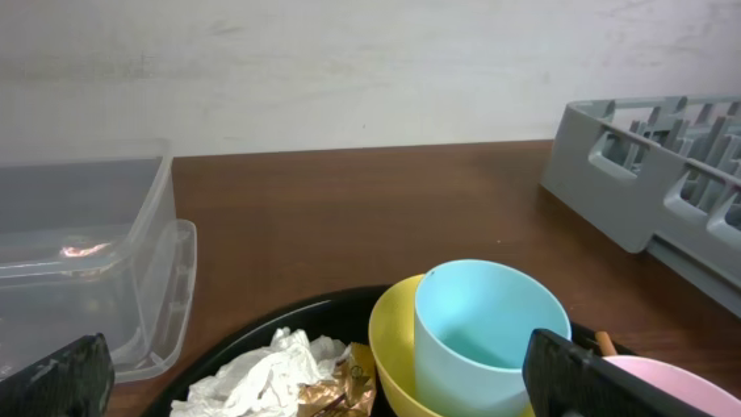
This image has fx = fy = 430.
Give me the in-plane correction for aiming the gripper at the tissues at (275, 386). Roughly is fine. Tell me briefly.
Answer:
I'd say 1 in left and 5 in down.
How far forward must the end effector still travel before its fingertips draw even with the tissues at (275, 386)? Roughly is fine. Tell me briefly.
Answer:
Something like 4 in.
